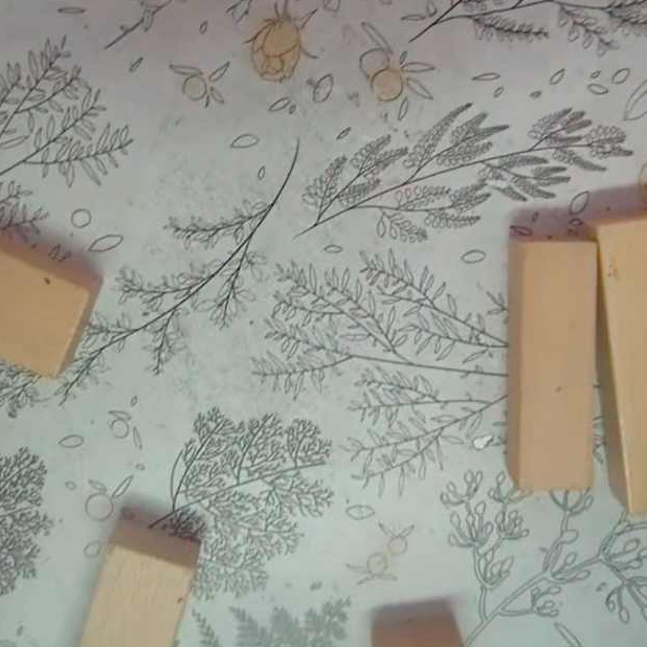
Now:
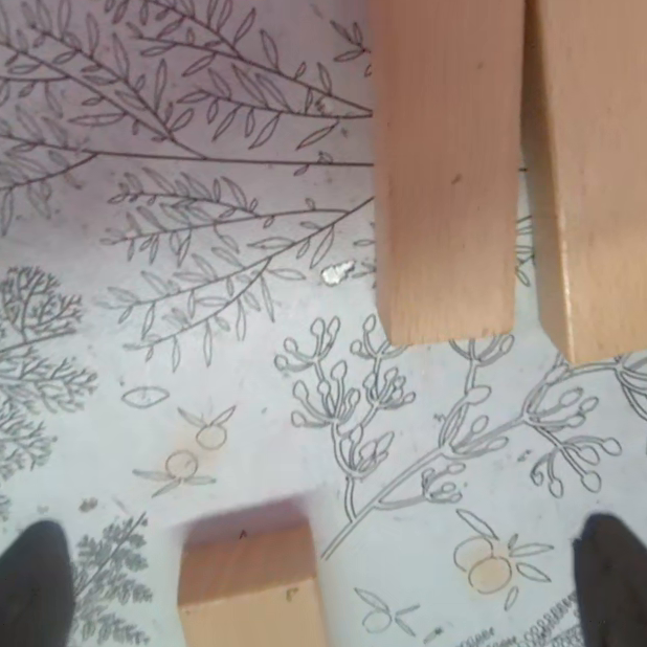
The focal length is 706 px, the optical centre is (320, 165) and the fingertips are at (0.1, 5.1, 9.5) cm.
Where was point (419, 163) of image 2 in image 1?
[536, 376]
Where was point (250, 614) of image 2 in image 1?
out of view
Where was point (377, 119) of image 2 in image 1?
[510, 349]
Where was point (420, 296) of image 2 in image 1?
[534, 458]
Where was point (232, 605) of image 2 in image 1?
out of view
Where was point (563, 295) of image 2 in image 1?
[624, 467]
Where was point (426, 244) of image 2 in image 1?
[539, 425]
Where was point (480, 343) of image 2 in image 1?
[571, 497]
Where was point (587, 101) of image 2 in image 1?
[634, 348]
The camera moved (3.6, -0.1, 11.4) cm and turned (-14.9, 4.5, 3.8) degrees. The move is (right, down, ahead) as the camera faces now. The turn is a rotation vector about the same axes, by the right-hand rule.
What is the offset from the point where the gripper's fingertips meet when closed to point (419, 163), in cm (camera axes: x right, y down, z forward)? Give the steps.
In image 1: (536, 376)
Lens distortion: small
With the camera's turn undone = (536, 376) rotated by (14.9, -4.5, -3.8) degrees = (476, 172)
Shift in x = 476 - 419 = 57 px
Pixels from centre = 476 - 320 = 156 px
Depth = (focal length * move right - pixels from centre * move ahead) / shift = (706 * 3.6 - 156 * 11.4) / 57 = (2541.6 - 1778.4) / 57 = 763.2 / 57 = 13.4 cm
Right of the camera = (x - centre x) * depth / focal length = (419 - 320) * 13.4 / 706 = 1.9 cm
Down from the camera = (y - centre y) * depth / focal length = (163 - 165) * 13.4 / 706 = 0.0 cm
Offset = (right, down, depth) - fingertips = (1.9, 0.0, 13.4) - (0.1, 5.1, 9.5) = (1.8, -5.1, 3.9) cm
If I closed now, would that point be between the fingertips? no
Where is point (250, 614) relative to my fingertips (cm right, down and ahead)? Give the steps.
In image 1: out of view, so can't triangulate
Estimated depth ~ 15.2 cm
Right of the camera ~ -1.5 cm
Down from the camera ~ 9.0 cm
Offset = (right, down, depth) - fingertips = (-1.5, 9.0, 15.2) - (0.1, 5.1, 9.5) = (-1.6, 3.9, 5.7) cm
If I closed now, would that point be between the fingertips? no
